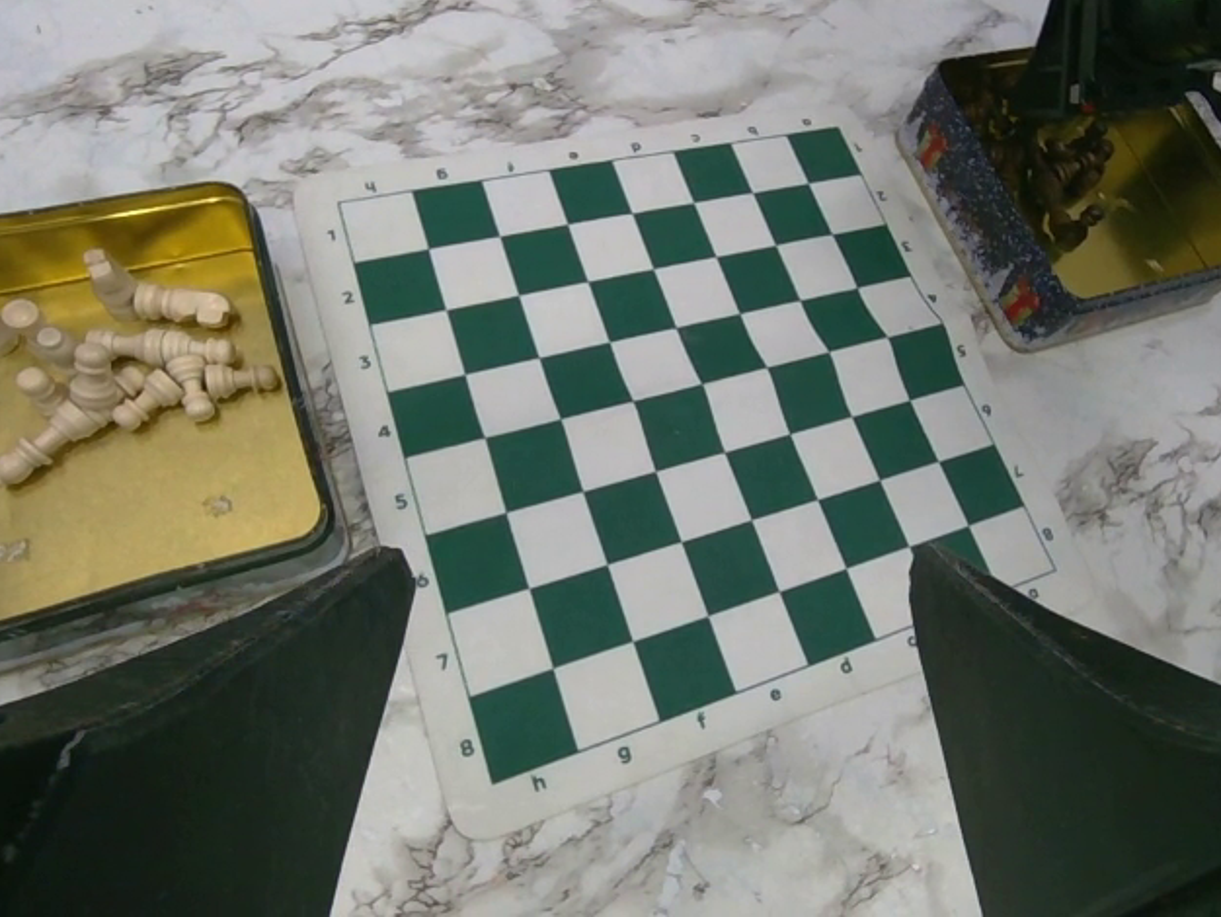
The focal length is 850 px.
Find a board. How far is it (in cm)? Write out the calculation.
Position in the image: (669, 400)
Opposite edges: (373, 514), (980, 356)
Apparent size = sqrt((980 - 373)^2 + (514 - 356)^2) = 627 px
Actual size: about 33.2 cm
Distance from the camera = focal length * actual size / apparent size = 850 * 33.2 / 627 = 45.0 cm
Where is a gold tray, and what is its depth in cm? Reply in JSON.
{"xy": [170, 506], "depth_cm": 35.8}
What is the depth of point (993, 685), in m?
0.109
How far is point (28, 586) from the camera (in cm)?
33.5
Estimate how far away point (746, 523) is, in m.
0.413
